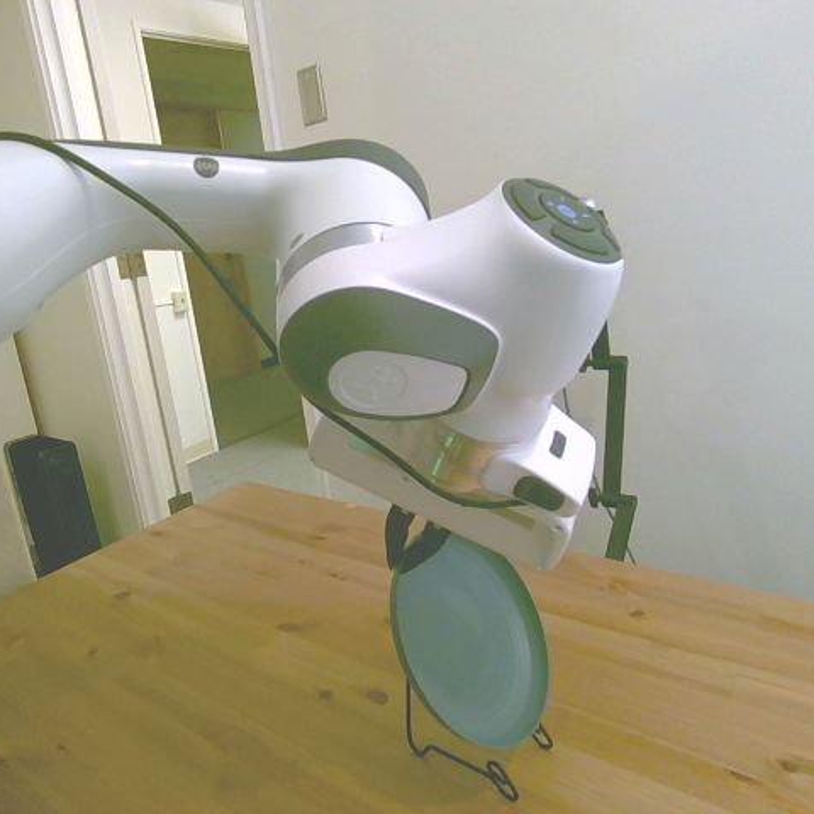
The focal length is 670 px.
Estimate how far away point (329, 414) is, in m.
0.466
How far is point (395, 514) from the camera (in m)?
0.517
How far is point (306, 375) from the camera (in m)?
0.335
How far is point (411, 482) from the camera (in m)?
0.475
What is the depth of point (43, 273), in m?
0.342
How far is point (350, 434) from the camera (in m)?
0.474
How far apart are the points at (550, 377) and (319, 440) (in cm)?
18.9
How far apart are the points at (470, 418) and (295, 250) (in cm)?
13.5
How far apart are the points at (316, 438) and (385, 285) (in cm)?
19.8
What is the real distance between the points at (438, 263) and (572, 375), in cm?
10.4
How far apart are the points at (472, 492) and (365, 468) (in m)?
0.078
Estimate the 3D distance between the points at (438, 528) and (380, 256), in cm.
25.5
